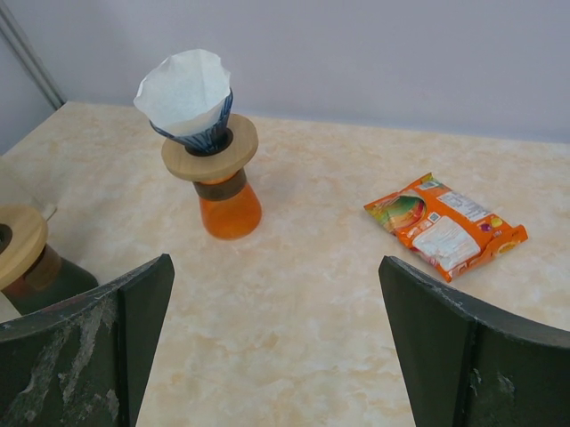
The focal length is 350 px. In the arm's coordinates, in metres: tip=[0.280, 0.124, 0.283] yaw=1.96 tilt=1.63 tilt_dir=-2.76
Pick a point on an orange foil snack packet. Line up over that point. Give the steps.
Orange foil snack packet: pixel (451, 231)
Where the gripper would land: (311, 422)
Offset right in the picture ≈ 0.186 m
Offset up in the picture ≈ 0.193 m
Picture right, in the arm's axes = (cos(yaw), sin(yaw)) = (cos(1.96), sin(1.96)) = (-0.379, 0.925)
Picture up, in the arm's axes = (-sin(yaw), cos(yaw)) = (-0.925, -0.379)
Move = offset right * picture right + offset up * picture up = 0.186 * (-0.379, 0.925) + 0.193 * (-0.925, -0.379) = (-0.249, 0.099) m
Goal = tip + move = (0.280, 0.124) + (-0.249, 0.099) = (0.031, 0.223) m
Length of the move = sqrt((-0.249)^2 + 0.099^2) = 0.268 m
Already lined up (within 0.02 m)? 0.268 >= 0.02, so no
